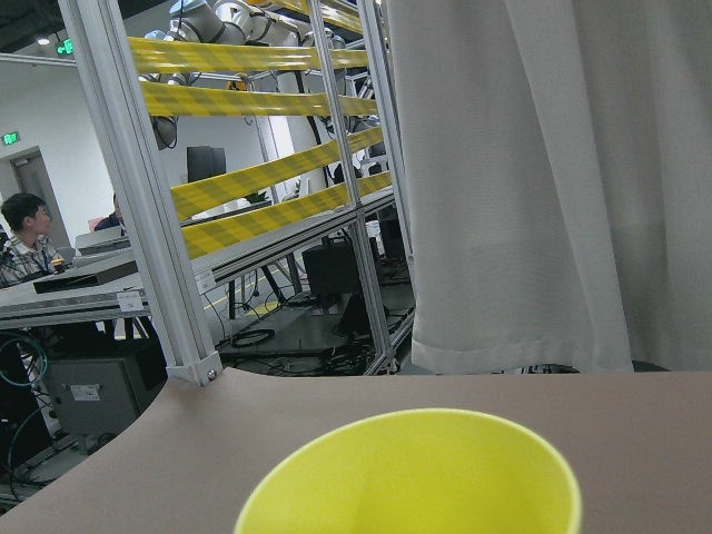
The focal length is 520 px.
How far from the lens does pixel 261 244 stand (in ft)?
5.394

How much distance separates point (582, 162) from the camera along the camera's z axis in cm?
75.6

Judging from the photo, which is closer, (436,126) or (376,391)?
(376,391)

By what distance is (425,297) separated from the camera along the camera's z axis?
0.966m

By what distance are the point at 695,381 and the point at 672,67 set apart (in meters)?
0.617

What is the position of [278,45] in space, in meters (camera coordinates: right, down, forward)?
(-0.329, -0.953, 2.194)

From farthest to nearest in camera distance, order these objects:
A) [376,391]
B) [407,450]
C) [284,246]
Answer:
1. [284,246]
2. [376,391]
3. [407,450]

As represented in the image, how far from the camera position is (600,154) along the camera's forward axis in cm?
84.6

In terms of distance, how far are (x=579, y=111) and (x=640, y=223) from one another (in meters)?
0.221

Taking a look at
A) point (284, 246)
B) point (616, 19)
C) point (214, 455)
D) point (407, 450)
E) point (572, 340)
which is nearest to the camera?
point (407, 450)

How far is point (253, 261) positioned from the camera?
5.247 feet

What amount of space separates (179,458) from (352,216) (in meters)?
1.970

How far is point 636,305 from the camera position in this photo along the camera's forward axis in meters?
0.877

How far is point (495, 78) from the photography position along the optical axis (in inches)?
34.98

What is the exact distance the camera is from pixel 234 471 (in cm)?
31.7

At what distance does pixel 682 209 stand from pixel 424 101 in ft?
1.433

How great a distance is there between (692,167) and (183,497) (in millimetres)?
780

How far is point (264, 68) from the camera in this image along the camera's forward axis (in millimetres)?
1869

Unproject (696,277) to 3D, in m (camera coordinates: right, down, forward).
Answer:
(0.506, 0.012, 0.764)

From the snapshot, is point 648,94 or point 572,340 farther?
point 572,340

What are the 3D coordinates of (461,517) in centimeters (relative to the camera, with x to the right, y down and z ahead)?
(3.3, 7.8, 16.2)

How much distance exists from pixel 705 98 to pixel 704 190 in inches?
5.02

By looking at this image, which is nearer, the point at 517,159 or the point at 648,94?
the point at 648,94
